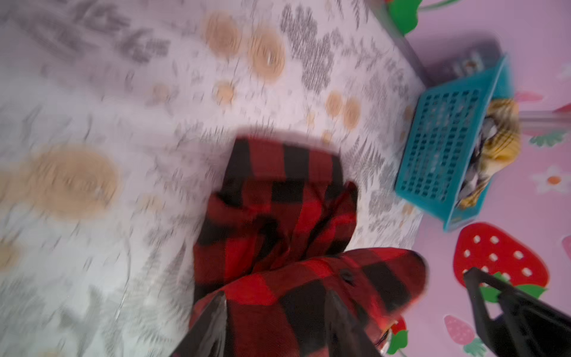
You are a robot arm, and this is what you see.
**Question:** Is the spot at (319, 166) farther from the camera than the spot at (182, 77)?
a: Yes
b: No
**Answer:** a

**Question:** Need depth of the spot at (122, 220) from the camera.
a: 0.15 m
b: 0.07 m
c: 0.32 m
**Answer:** a

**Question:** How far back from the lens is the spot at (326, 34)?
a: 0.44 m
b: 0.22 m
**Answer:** b

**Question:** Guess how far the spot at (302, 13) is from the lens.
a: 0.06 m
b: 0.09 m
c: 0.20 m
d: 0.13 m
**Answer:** c

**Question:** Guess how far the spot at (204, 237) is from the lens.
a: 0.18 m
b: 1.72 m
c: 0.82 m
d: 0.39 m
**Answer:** a

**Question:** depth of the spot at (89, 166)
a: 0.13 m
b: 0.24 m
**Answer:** a

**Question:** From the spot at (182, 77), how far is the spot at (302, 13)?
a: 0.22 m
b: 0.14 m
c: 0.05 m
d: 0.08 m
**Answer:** b

